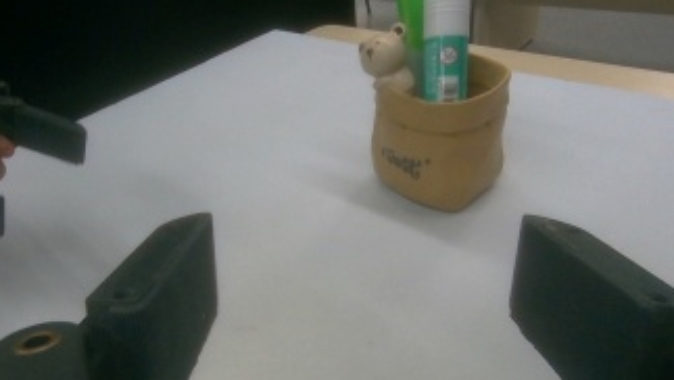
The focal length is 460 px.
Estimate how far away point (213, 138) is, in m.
0.41
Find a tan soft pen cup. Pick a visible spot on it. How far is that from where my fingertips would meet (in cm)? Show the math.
Where the fingertips would meet: at (358, 237), depth ≈ 11.2 cm
Tan soft pen cup: at (439, 155), depth ≈ 26.3 cm
Ahead = object depth − fingertip depth = 26.3 − 11.2 = 15.1 cm
Right of the fingertips ≈ 5.9 cm
Down from the fingertips ≈ -3.8 cm
Straight-line distance = √(ahead² + right² + down²) = √(15.1² + 5.9² + (-3.8)²) = 16.7 cm
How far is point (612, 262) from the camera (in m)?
0.08
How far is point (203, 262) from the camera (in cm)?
8.6
